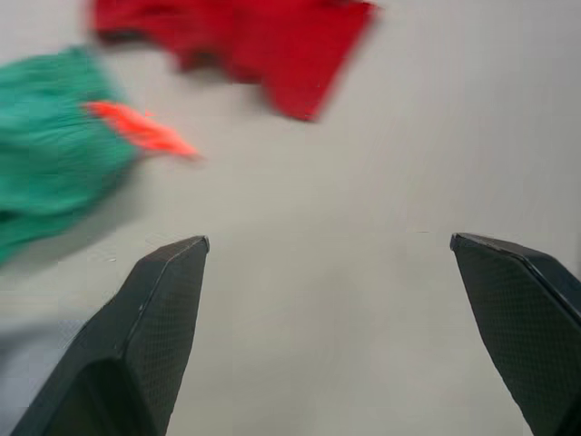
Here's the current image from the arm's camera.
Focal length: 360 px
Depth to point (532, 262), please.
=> ~7.0 cm
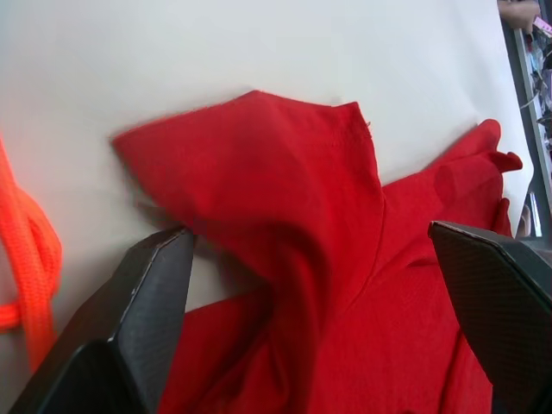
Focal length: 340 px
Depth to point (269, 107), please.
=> ~10.9 cm
